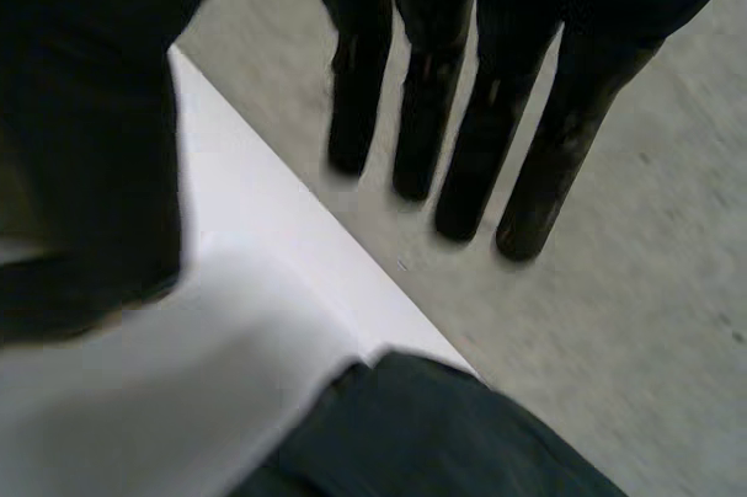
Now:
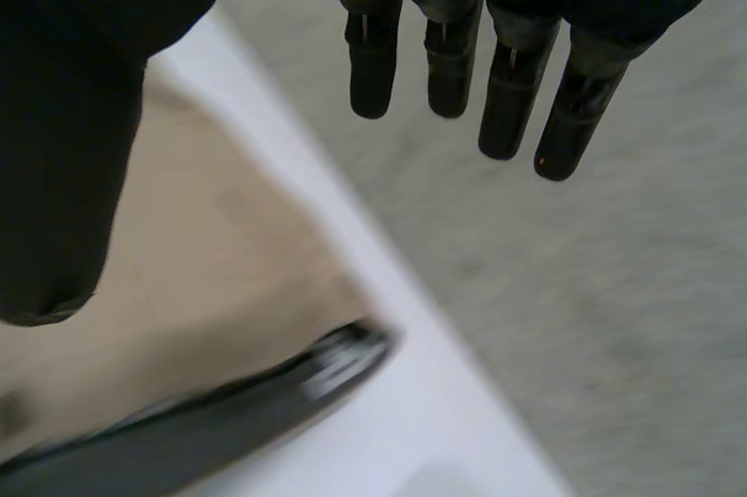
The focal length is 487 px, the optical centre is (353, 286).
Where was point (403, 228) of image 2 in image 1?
[227, 56]
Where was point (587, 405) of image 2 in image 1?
[480, 251]
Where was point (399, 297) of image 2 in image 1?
[228, 134]
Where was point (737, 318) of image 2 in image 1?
[637, 109]
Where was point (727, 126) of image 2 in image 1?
out of view
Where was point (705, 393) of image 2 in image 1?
[607, 209]
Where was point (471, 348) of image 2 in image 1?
[336, 206]
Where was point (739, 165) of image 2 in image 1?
out of view
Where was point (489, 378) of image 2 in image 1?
[361, 241]
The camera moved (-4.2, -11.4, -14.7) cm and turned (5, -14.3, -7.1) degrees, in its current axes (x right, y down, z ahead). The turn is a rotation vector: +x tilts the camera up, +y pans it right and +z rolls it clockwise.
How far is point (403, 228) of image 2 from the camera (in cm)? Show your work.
Match in image 1: (227, 56)
Lens distortion: small
Without the rotation = (227, 56) rotated by (-5, 14.3, 7.1) degrees = (378, 105)
Parallax in y = 105 - 228 = -123 px
Pixels from centre = 105 - 286 = -181 px
Depth = (focal length × move down - pixels from centre × move ahead) / parallax = (487 × (-11.4) - (-181) × (-14.7)) / (-123) = (-5551.8 - 2660.7) / (-123) = -8212.5 / (-123) = 66.8 cm
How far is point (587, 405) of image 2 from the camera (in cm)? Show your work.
Match in image 1: (480, 251)
Lens distortion: small
Without the rotation = (480, 251) rotated by (-5, 14.3, 7.1) degrees = (623, 318)
Parallax in y = 318 - 405 = -87 px
Pixels from centre = 318 - 286 = 32 px
Depth = (focal length × move down - pixels from centre × move ahead) / parallax = (487 × (-11.4) - 32 × (-14.7)) / (-87) = (-5551.8 - (-470.4)) / (-87) = -5081.4 / (-87) = 58.4 cm
